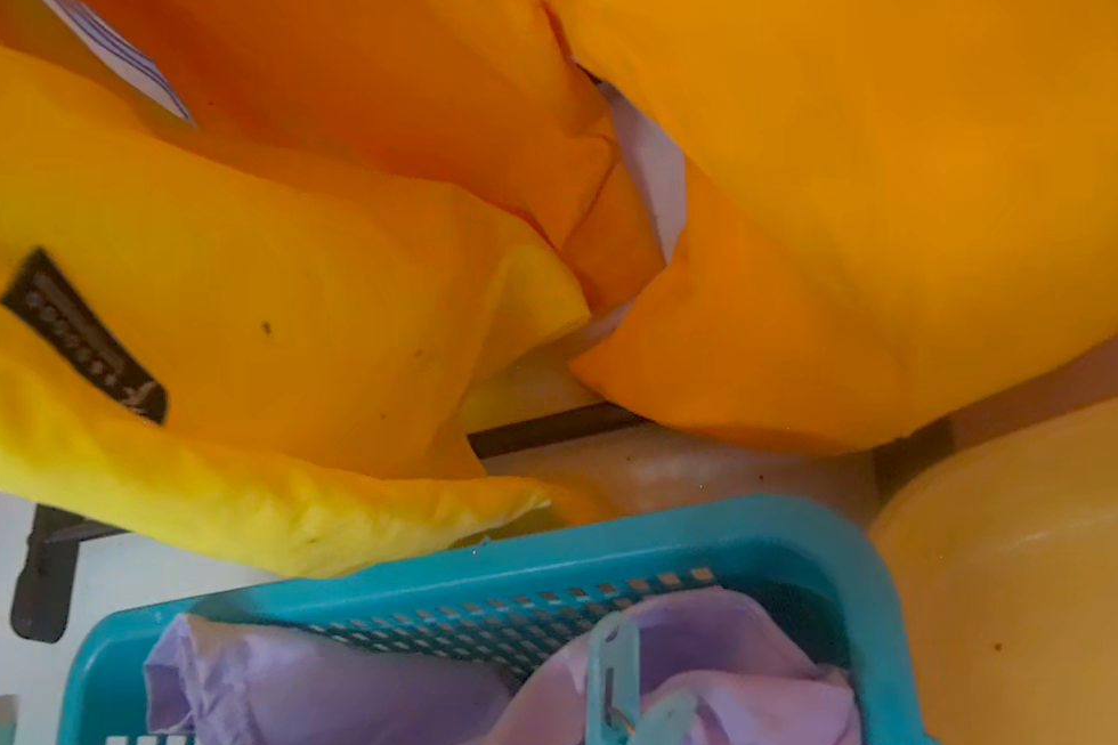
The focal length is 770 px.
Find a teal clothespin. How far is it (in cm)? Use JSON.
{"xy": [637, 737], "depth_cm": 18.9}
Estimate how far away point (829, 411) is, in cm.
23.7
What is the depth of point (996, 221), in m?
0.14
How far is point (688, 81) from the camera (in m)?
0.20
